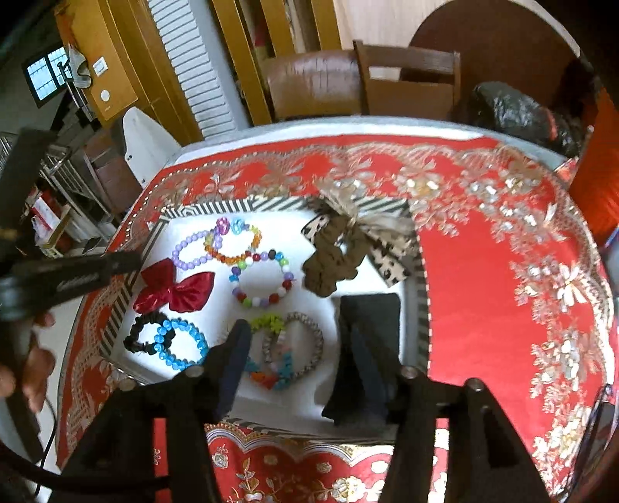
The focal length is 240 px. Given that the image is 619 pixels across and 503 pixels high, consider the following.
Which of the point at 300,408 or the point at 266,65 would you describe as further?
the point at 266,65

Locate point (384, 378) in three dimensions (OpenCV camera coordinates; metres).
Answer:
(0.031, 0.041, 0.074)

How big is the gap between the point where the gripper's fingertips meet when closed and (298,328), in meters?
0.086

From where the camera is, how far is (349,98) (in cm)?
70.8

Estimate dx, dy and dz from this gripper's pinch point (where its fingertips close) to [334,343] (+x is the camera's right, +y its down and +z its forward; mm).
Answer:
(30, 33, 68)

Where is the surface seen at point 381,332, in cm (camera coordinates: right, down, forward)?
(6.2, 5.1, 16.6)

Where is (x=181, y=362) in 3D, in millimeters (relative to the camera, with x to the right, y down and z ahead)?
(-121, 101, 207)

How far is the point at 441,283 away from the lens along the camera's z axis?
0.210 metres

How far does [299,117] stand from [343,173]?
0.670 metres

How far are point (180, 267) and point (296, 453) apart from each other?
250mm

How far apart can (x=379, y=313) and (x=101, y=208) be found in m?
2.533

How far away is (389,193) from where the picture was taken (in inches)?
11.45

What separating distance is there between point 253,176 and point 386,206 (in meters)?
0.228

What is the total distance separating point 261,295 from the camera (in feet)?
0.782

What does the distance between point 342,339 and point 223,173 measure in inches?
13.87

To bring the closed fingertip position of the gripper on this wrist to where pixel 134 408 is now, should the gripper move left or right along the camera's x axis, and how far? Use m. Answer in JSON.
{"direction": "left", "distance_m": 0.057}

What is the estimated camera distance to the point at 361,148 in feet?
1.183

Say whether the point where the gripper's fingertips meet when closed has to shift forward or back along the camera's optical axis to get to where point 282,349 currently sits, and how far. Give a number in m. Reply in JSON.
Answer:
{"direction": "forward", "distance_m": 0.073}

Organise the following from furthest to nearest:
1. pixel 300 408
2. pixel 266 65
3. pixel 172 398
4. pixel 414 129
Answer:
1. pixel 266 65
2. pixel 414 129
3. pixel 300 408
4. pixel 172 398

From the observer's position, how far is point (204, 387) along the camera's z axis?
0.072 m

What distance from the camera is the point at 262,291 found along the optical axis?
0.240m

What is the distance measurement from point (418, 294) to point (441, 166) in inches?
10.00

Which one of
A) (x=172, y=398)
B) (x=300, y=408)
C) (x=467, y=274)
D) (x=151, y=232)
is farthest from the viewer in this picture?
(x=151, y=232)

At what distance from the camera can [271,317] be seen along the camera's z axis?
217mm

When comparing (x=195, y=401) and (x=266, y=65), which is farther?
(x=266, y=65)

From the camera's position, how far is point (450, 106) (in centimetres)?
59.2

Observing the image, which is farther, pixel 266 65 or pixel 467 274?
pixel 266 65
